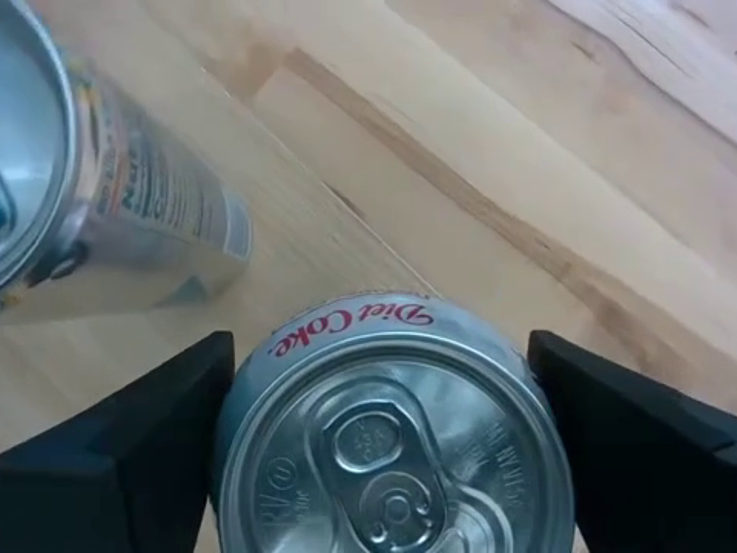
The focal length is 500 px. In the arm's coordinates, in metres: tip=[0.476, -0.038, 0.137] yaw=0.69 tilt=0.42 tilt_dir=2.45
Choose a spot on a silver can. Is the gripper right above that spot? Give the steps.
Silver can: at (392, 450)
Where the gripper would land: (391, 362)
Error right in the picture: about 0.000 m
Error up in the picture: about -0.011 m
Picture right, in the arm's axes = (cos(yaw), sin(yaw)) = (cos(0.69), sin(0.69)) = (0.771, 0.637)
Picture up, in the arm's axes = (-sin(yaw), cos(yaw)) = (-0.637, 0.771)
Move = error right * picture right + error up * picture up = 0.000 * (0.771, 0.637) + (-0.011) * (-0.637, 0.771) = (0.007, -0.008) m
New position = tip + move = (0.476, -0.038) + (0.007, -0.008) = (0.483, -0.046) m
Length of the move = sqrt(0.007^2 + (-0.008)^2) = 0.011 m
Lined up (within 0.02 m)? 0.011 < 0.02, so yes
